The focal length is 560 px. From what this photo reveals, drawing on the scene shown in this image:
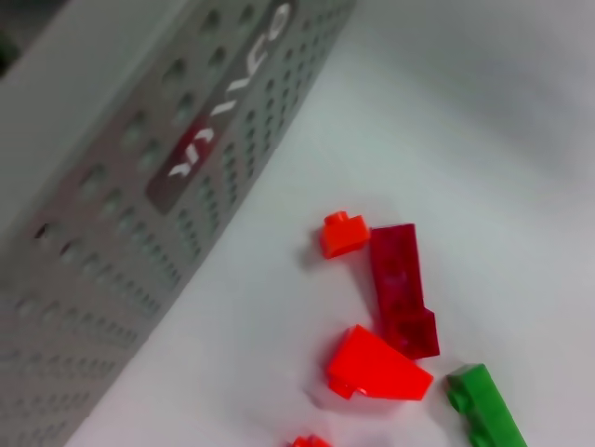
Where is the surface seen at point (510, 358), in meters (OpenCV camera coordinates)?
(0.081, 0.048, 0.210)

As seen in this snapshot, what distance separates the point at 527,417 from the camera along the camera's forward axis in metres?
0.205

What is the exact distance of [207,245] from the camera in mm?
199

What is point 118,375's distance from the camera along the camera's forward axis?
193 millimetres

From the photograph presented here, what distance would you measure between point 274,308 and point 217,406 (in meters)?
0.039

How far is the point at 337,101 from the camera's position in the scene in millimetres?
228

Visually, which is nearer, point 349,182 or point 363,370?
point 363,370

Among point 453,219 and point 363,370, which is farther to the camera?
point 453,219

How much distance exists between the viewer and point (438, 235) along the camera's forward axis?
219 millimetres

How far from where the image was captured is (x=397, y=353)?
0.194 metres

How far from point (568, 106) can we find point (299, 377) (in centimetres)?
15.5

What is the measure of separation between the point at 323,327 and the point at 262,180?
0.060 metres

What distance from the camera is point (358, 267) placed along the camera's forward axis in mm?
213

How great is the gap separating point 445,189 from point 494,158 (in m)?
0.024

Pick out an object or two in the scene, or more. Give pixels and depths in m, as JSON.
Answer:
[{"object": "green block", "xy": [483, 410], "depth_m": 0.187}, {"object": "red block", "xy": [374, 364], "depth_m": 0.192}]

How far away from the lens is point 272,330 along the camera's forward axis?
205mm

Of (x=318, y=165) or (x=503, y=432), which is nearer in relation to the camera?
(x=503, y=432)

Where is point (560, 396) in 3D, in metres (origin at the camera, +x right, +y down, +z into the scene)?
(0.097, 0.061, 0.207)
